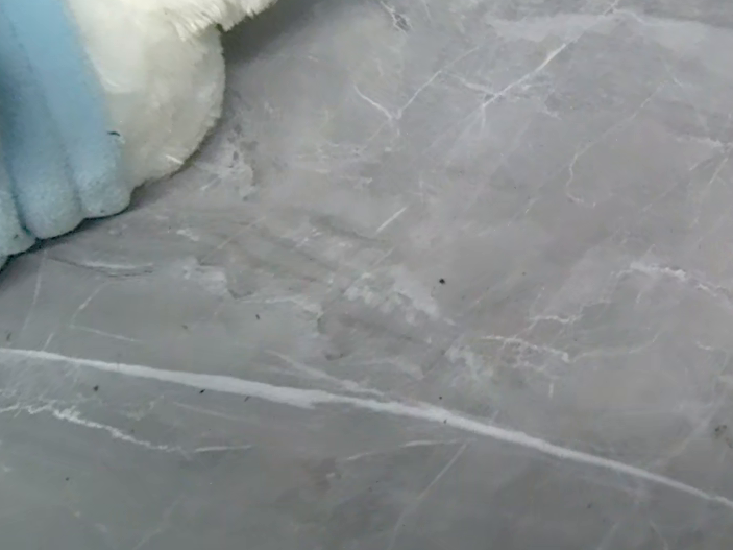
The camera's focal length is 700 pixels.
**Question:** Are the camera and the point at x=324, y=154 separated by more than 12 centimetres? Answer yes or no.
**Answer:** yes

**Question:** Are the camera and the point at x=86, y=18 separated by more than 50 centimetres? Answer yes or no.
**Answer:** no

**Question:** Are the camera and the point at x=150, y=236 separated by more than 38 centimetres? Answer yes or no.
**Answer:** no

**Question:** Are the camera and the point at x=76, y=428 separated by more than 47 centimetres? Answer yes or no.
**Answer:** no

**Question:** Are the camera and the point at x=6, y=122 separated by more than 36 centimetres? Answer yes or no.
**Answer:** no

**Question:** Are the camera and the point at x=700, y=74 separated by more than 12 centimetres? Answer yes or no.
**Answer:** yes

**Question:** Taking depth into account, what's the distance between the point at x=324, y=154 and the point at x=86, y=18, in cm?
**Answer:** I'd say 7.3 centimetres.

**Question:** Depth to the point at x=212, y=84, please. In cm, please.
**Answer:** The camera is 24.6 centimetres from the point at x=212, y=84.

